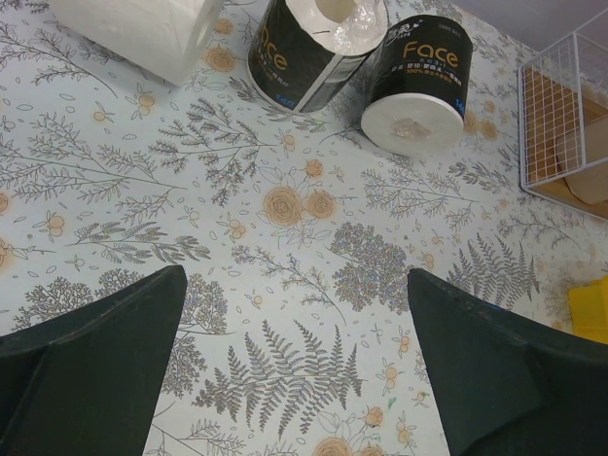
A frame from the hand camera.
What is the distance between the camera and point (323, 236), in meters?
0.383 m
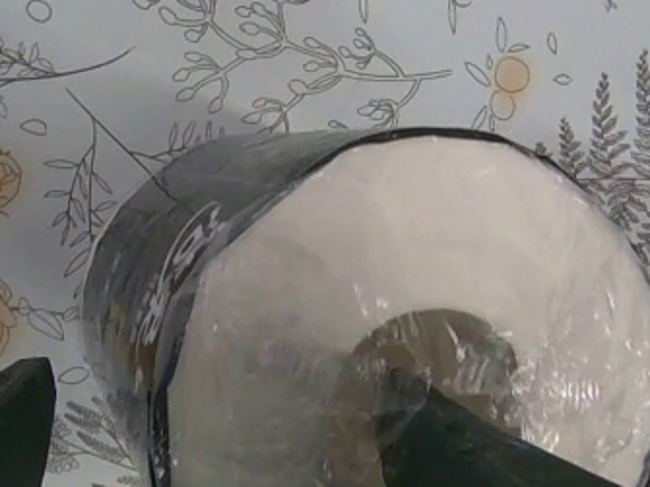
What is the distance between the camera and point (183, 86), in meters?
0.214 m
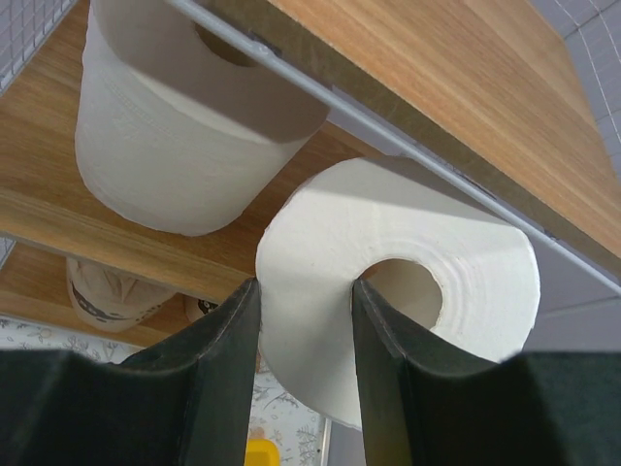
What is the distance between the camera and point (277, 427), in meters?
0.473 m
